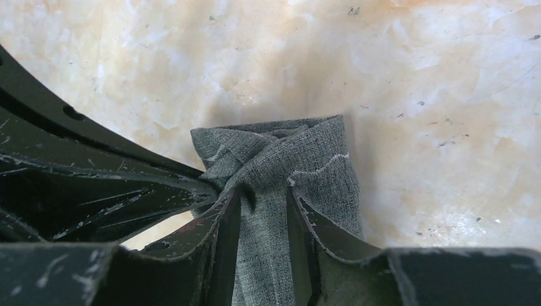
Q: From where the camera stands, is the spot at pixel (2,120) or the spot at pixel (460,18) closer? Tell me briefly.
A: The spot at pixel (2,120).
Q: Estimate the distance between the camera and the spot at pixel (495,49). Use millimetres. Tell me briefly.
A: Around 135 mm.
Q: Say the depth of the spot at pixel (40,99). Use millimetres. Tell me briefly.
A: 115 mm, roughly.
